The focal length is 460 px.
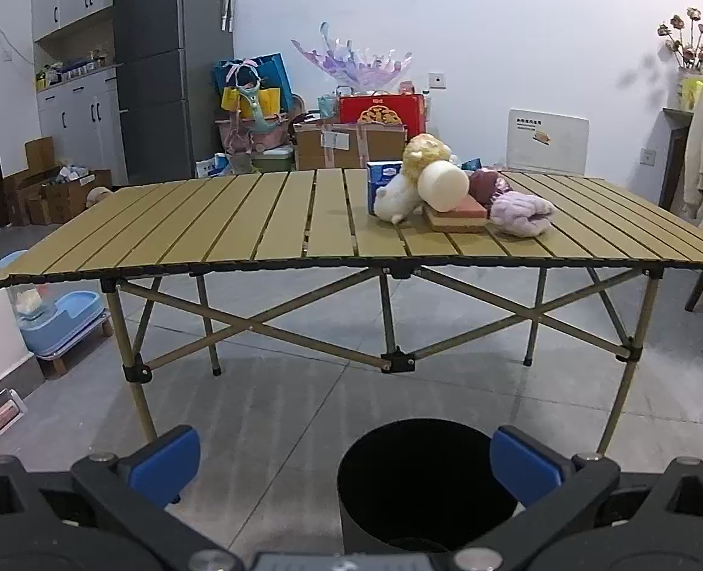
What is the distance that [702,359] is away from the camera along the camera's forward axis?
1.135m

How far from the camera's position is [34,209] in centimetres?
275.5

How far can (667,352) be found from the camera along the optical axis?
46.64 inches

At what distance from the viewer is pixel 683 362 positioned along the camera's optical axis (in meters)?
1.130

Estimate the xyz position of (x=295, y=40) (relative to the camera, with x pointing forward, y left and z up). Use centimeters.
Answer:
(223.8, 29.8, 135.1)

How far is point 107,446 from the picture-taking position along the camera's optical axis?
891 mm

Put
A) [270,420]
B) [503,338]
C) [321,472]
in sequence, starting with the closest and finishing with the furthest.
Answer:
[321,472], [270,420], [503,338]

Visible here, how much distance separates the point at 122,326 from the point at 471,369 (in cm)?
86.7

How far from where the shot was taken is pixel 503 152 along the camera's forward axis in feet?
7.702

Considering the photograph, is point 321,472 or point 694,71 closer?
point 321,472

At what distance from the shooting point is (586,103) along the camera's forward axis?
2.080 meters

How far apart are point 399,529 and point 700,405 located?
92.3 cm

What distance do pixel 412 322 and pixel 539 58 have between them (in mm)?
1707

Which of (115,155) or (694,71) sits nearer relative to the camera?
(694,71)

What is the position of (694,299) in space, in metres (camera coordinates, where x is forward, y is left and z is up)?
(1.394, -1.318, -0.028)

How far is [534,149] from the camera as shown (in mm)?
2269

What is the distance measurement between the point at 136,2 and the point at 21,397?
7.299 ft

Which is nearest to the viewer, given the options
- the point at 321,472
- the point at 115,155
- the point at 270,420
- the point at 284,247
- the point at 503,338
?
the point at 284,247

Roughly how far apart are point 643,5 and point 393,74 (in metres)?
1.488

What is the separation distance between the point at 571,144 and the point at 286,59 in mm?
1697

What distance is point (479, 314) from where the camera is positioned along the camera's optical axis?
4.712ft

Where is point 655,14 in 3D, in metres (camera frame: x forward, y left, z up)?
(1.709, -1.613, 1.485)

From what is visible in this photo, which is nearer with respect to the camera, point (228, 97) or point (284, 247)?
point (284, 247)
